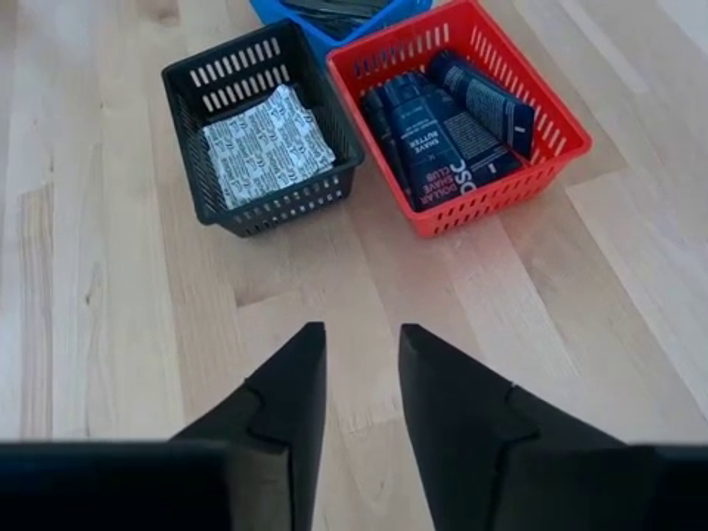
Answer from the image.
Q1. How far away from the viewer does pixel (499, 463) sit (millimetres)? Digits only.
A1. 63

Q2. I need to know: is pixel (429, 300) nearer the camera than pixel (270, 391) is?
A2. no

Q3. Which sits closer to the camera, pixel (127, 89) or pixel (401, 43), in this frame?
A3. pixel (401, 43)

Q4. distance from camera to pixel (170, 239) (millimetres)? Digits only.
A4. 355

